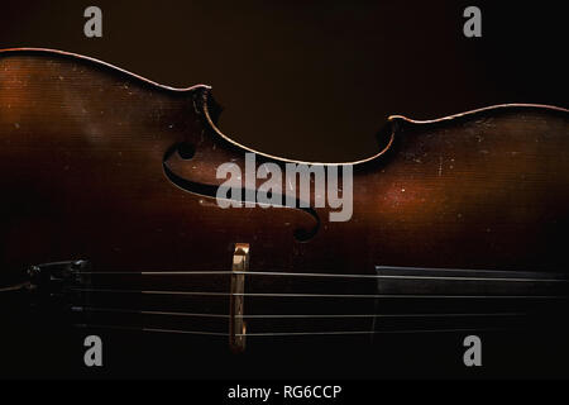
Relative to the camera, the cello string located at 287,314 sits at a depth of 46.9 cm.
